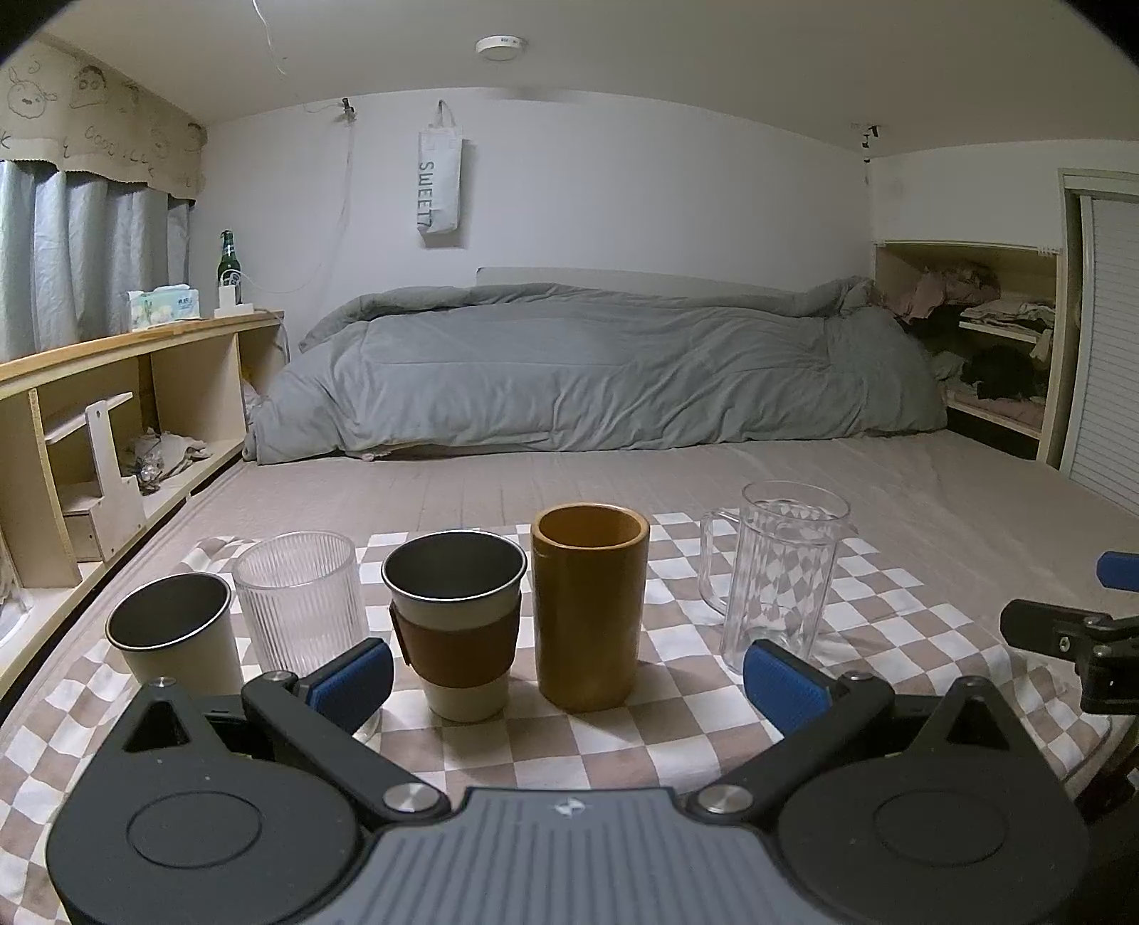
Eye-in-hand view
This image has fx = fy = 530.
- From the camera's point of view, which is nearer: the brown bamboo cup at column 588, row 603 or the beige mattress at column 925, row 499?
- The brown bamboo cup, I think.
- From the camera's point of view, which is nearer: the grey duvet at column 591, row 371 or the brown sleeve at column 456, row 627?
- The brown sleeve, I think.
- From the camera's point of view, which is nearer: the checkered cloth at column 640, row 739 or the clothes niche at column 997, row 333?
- The checkered cloth, I think.
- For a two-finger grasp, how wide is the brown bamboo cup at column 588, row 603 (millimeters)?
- 65 millimeters or so.
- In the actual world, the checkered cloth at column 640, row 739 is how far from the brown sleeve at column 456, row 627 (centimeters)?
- Roughly 13.2 centimeters.
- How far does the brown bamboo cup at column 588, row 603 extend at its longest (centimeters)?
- around 13.6 centimeters
